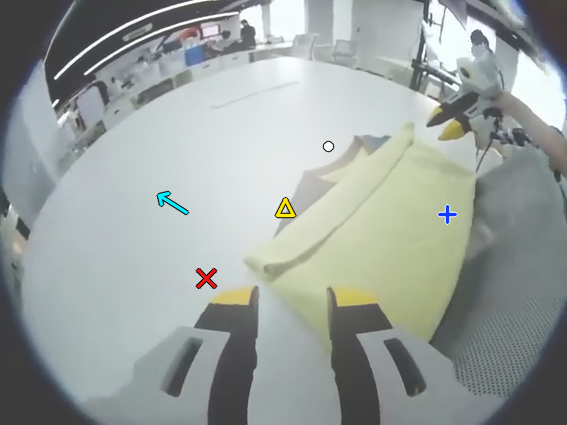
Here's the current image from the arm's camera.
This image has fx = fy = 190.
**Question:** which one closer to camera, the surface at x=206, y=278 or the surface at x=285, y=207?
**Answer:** the surface at x=206, y=278

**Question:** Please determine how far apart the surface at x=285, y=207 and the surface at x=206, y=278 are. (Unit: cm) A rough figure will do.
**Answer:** 11 cm

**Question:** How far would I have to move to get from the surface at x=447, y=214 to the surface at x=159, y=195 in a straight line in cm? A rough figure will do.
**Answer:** 40 cm

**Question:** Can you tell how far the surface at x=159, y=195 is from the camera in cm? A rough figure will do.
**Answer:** 23 cm

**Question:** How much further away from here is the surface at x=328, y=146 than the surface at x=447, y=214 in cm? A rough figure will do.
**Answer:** 10 cm

